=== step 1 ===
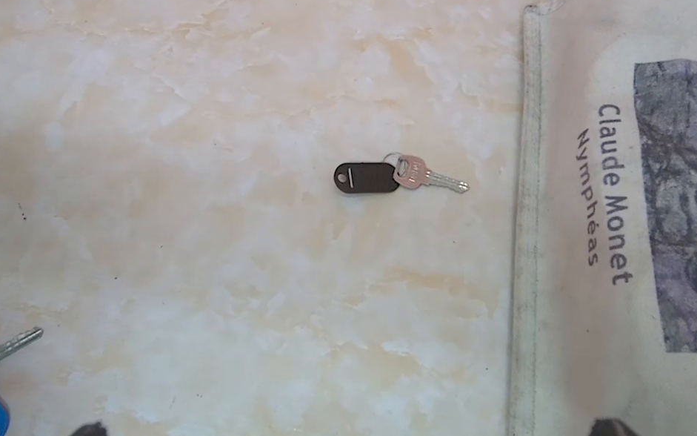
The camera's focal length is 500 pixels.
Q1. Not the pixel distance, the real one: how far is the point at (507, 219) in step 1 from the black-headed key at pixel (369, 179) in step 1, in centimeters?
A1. 10 centimetres

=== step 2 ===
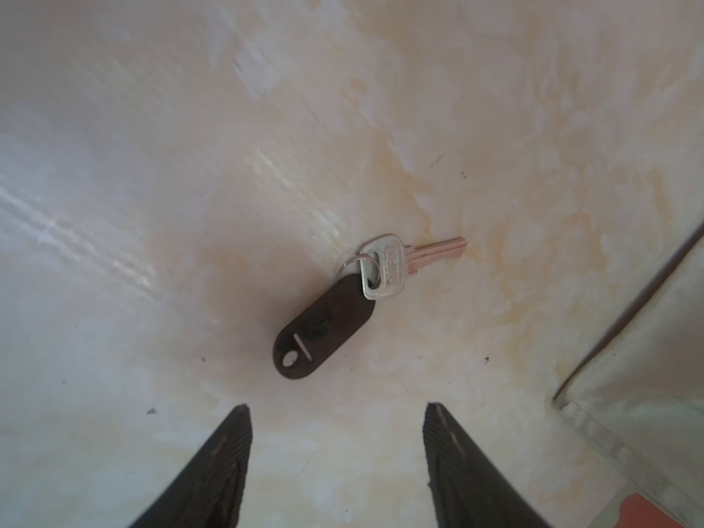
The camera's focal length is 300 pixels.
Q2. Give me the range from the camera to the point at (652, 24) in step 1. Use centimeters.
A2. 30 centimetres

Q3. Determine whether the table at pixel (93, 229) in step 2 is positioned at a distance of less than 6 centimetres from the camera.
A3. No

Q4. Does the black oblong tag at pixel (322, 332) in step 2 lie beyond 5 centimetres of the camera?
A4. Yes

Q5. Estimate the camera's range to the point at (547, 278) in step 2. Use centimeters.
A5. 17 centimetres

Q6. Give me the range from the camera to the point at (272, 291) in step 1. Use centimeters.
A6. 33 centimetres

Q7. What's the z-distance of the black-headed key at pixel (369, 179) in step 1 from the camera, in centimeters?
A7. 35 centimetres

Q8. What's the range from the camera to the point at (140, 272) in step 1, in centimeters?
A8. 33 centimetres

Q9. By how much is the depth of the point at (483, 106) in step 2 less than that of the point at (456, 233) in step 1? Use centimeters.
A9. 23 centimetres

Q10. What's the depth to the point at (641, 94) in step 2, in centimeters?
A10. 15 centimetres

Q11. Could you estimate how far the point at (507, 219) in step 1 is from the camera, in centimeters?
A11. 35 centimetres

